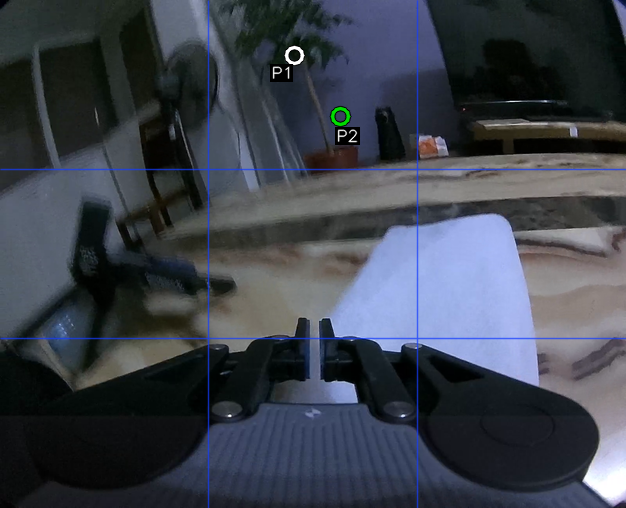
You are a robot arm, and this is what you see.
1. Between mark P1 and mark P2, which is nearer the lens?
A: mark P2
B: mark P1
B: mark P1
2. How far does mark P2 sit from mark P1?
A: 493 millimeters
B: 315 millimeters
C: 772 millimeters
A: 493 millimeters
